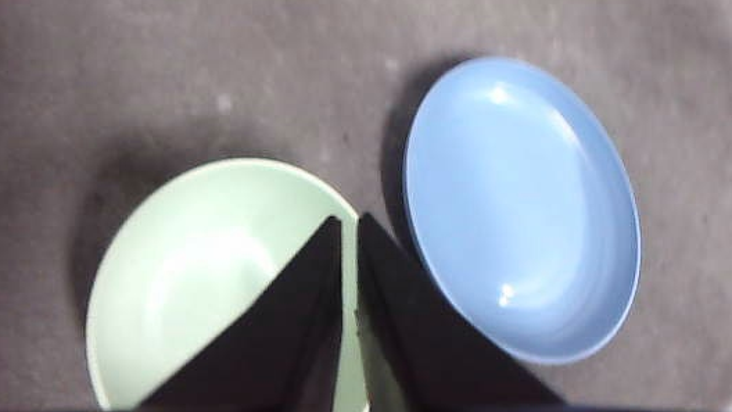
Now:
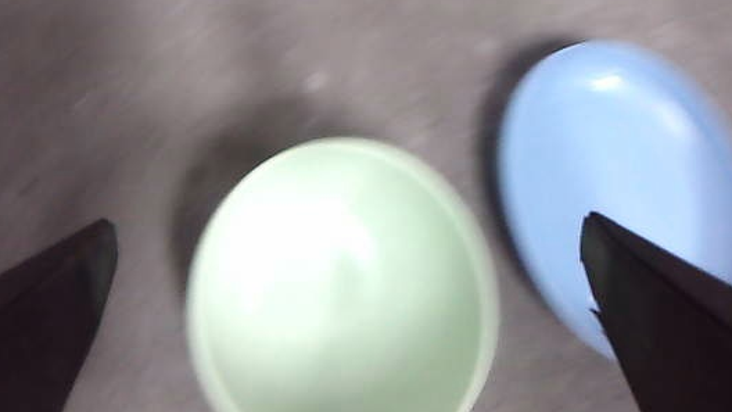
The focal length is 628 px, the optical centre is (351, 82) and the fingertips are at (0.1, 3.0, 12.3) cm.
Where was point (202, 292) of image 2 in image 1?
[101, 320]
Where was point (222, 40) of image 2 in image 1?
[128, 63]
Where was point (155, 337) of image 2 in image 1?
[56, 371]
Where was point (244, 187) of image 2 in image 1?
[144, 210]
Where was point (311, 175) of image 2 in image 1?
[214, 195]
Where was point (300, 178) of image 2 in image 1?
[202, 199]
